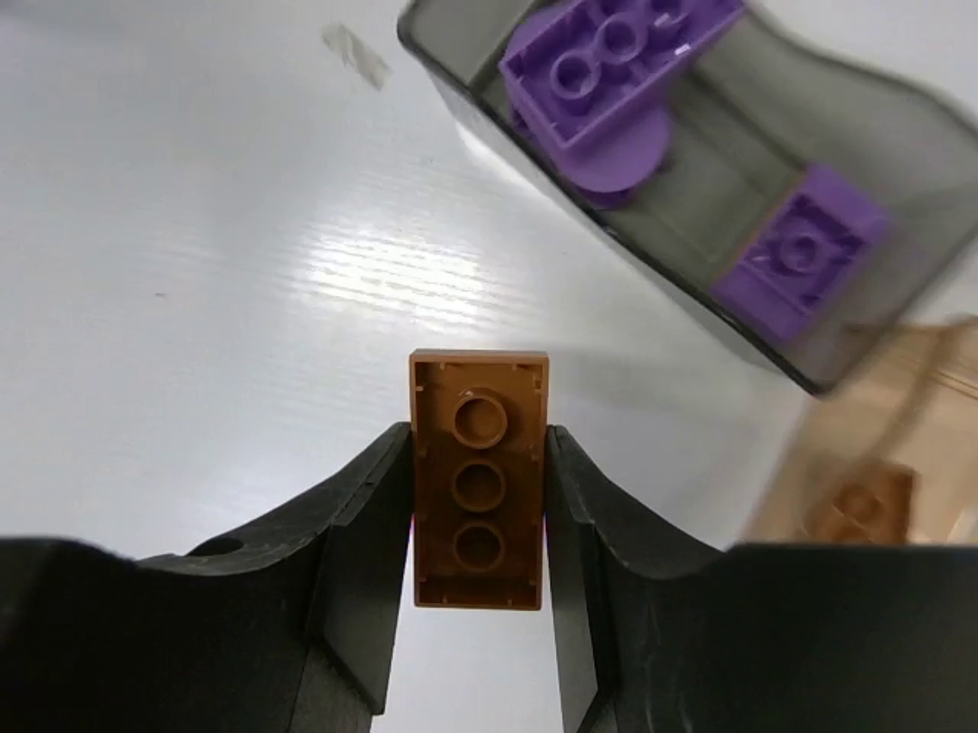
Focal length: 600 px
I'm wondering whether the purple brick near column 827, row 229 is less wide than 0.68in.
No
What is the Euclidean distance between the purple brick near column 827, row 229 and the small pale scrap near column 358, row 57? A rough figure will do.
~7in
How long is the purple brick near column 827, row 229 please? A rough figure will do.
~2in
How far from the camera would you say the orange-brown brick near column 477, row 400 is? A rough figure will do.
~5in
